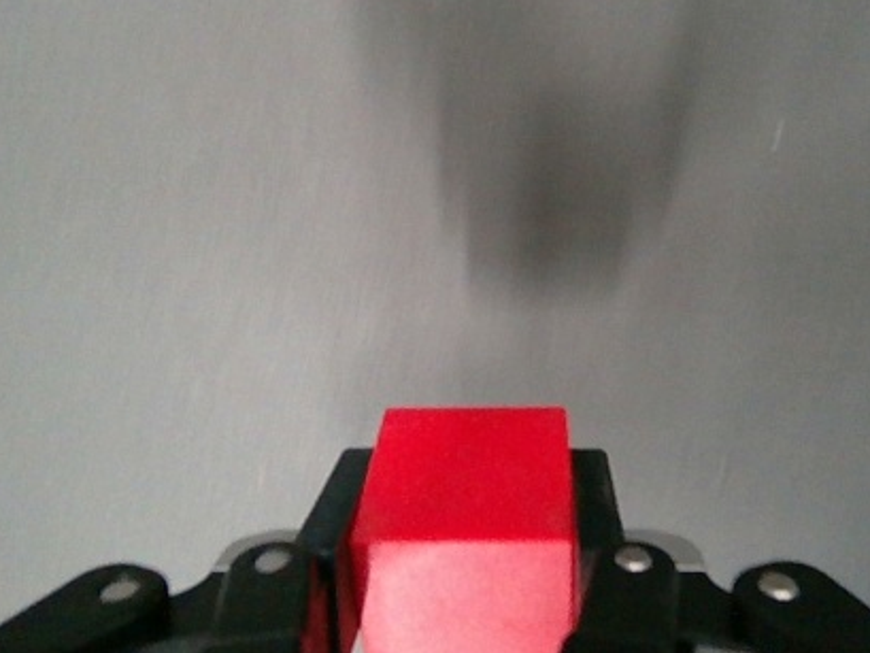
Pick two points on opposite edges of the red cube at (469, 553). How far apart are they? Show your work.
Actual size ≈ 3.4 cm
Edge pixels: (354, 553), (577, 553)
Size in pixels = 577 − 354 = 223 px
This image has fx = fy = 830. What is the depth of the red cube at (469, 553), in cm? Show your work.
Distance from the camera = focal length × actual size / size in pixels = 830 × 3.4 / 223 = 12.7 cm
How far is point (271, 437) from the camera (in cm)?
21.3
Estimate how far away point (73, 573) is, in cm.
23.1
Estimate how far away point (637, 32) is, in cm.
17.3
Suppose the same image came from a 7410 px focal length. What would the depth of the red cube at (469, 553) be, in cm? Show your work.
Distance from the camera = focal length × actual size / size in pixels = 7410 × 3.4 / 223 = 113.0 cm
